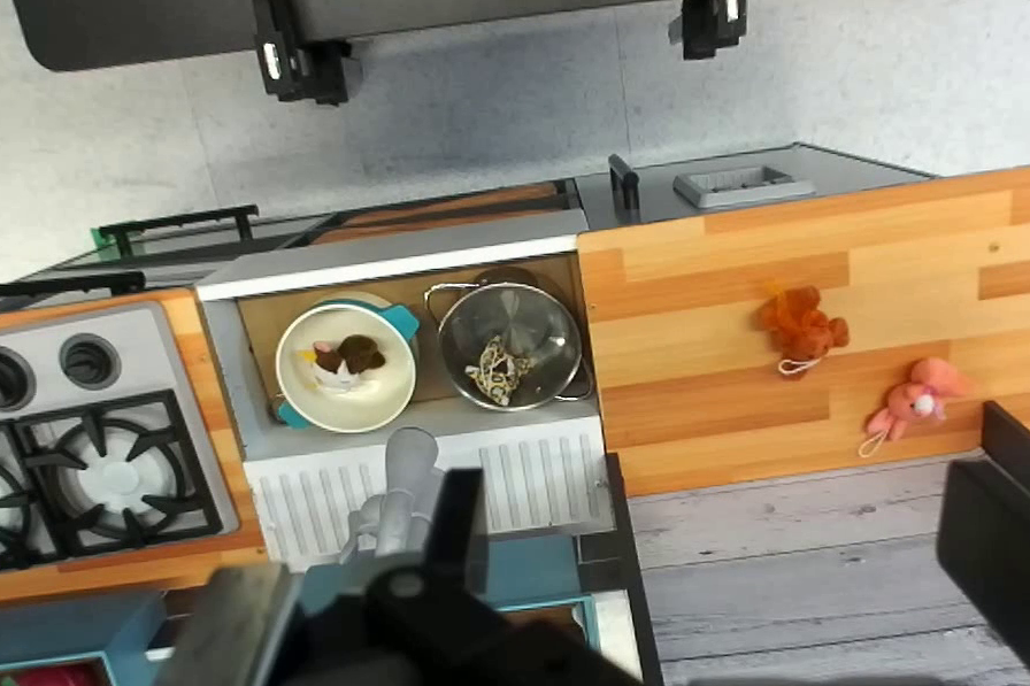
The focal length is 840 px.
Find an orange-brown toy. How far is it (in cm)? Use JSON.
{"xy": [800, 325], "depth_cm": 67.0}
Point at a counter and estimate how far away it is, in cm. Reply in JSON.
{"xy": [696, 432], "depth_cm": 73.9}
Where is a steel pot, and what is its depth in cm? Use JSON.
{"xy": [546, 333], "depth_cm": 76.7}
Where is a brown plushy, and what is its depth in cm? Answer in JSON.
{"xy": [360, 353], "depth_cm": 78.4}
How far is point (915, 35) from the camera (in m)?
1.193
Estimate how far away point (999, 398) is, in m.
0.736
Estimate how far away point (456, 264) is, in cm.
70.5
